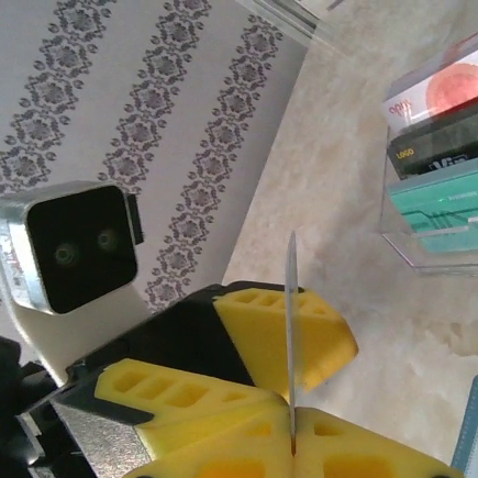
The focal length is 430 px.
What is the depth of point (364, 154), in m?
0.461
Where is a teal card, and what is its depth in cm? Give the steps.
Location: (457, 198)
Edges: (450, 165), (476, 249)
Span in pixels = √((476 - 450)² + (249 - 165)²) = 88 px
Real span ≈ 5.5 cm
Distance from the camera = focal length × real span / span in pixels = 430 × 5.5 / 88 = 26.9 cm
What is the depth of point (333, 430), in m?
0.079
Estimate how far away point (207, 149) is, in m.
0.759
